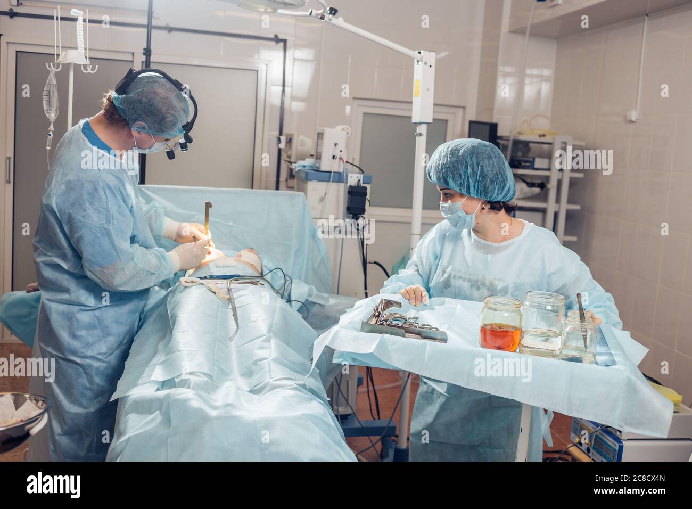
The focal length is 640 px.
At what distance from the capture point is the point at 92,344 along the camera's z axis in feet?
6.37

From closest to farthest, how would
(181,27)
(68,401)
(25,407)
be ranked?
1. (25,407)
2. (68,401)
3. (181,27)

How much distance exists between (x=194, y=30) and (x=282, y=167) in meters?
1.04

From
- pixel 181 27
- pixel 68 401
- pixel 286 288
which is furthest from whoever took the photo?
pixel 181 27

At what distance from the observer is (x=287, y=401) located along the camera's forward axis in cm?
145

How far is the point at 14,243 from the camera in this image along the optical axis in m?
4.15

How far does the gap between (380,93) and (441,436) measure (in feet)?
9.50

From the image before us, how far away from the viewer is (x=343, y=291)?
10.3ft

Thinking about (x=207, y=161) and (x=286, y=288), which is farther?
(x=207, y=161)

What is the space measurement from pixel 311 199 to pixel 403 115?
1.70 metres

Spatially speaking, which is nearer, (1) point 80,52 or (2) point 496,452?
(2) point 496,452

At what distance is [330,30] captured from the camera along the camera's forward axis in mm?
4297

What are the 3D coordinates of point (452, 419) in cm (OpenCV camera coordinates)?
(35, 54, 208)

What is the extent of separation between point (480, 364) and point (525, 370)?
0.09 meters

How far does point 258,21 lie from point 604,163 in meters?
2.37

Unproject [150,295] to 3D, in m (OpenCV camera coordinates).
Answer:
(-0.69, 0.14, 2.23)

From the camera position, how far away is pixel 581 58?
408cm

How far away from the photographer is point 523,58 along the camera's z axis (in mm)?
4227

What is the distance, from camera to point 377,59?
4383 mm

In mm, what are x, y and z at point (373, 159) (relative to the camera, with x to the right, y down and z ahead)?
(199, -688, 4617)

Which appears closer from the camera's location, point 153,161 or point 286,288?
point 286,288

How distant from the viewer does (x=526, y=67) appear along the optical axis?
4340 millimetres

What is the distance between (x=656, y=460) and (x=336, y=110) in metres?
2.90
